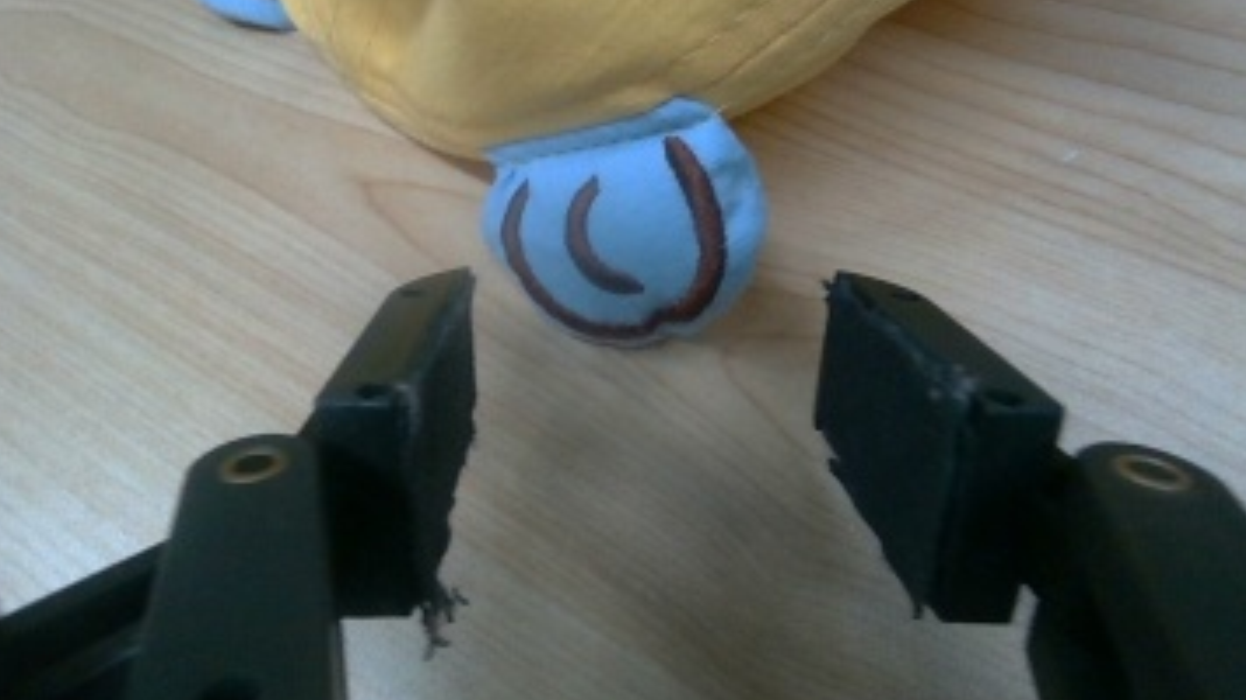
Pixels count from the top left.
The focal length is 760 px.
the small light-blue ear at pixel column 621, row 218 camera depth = 11 cm.
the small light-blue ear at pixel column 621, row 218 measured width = 4 cm.
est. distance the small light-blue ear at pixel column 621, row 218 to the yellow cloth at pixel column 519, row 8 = 3 cm.
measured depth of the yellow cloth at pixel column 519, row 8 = 9 cm.
